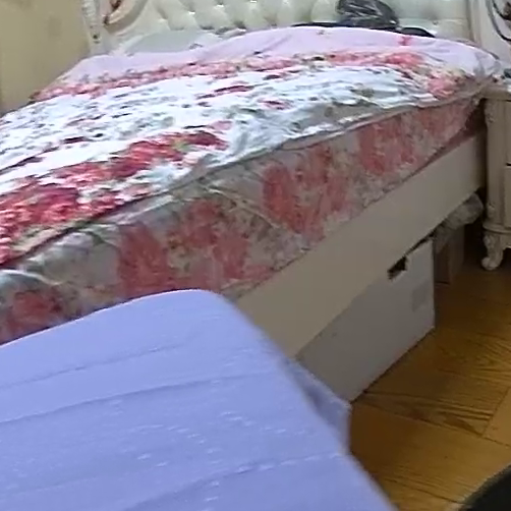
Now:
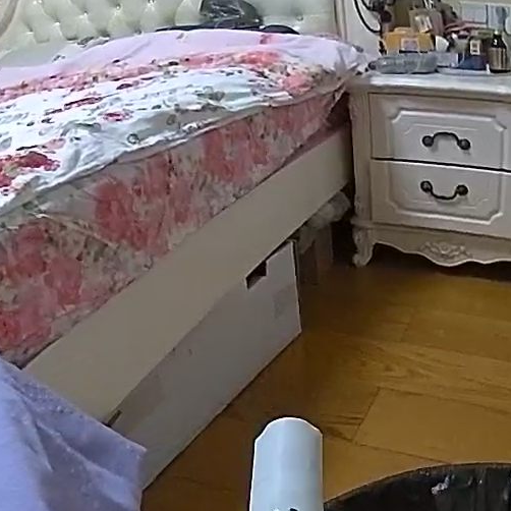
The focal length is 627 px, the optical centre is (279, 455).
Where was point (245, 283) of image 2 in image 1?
[387, 275]
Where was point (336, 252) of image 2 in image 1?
[467, 255]
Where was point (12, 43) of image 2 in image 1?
[145, 29]
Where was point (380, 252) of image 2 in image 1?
[509, 257]
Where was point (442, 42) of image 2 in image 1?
out of view
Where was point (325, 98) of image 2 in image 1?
[465, 102]
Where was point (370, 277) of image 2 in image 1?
[499, 281]
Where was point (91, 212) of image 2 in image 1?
[258, 192]
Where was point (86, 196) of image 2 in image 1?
[254, 177]
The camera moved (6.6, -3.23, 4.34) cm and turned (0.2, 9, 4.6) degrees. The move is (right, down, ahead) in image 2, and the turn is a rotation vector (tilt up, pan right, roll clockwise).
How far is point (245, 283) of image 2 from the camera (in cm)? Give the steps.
Same point in image 1: (387, 275)
Lens distortion: too large to triangulate
Depth by eye ≈ 124.1 cm
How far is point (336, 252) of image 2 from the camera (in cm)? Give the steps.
Same point in image 1: (467, 255)
Lens distortion: too large to triangulate
Depth by eye ≈ 176.2 cm
